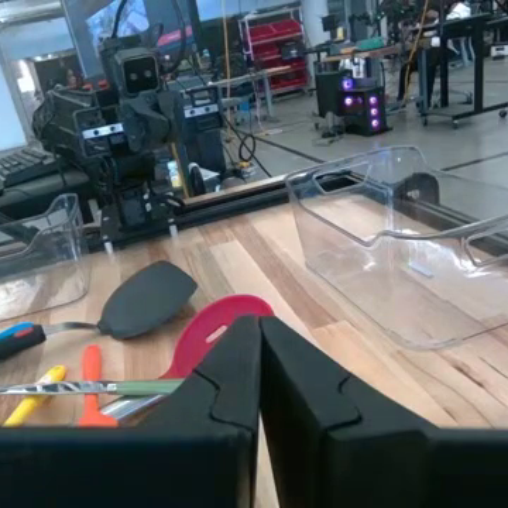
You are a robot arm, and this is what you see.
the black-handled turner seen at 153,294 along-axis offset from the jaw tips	37 centimetres
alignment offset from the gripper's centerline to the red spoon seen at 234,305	1 centimetre right / 13 centimetres down
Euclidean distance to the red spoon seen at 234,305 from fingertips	30 centimetres
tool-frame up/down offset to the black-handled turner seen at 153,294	16 centimetres down
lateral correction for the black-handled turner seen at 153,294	Left
